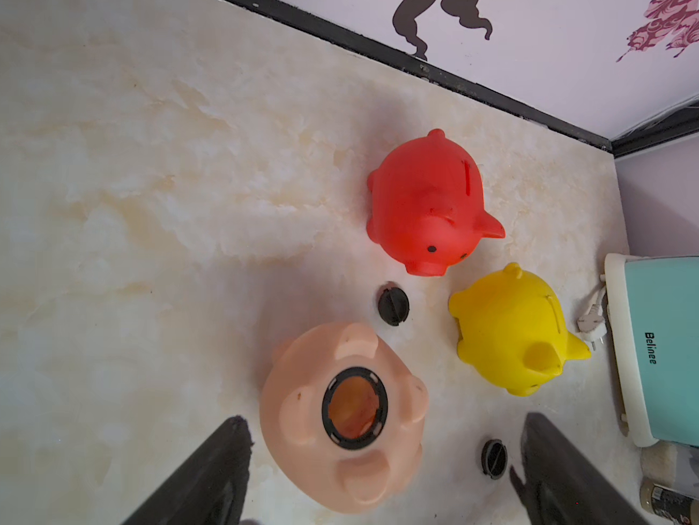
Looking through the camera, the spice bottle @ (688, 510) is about 20.0 in away.
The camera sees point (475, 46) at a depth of 17.4 in.
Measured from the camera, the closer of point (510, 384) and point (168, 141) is point (168, 141).
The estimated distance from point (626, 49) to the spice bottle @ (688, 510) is 24.9 in.
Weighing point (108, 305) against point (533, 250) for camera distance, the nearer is point (108, 305).
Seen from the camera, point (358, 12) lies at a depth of 14.9 in.
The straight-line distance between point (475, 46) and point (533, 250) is 10.8 in.
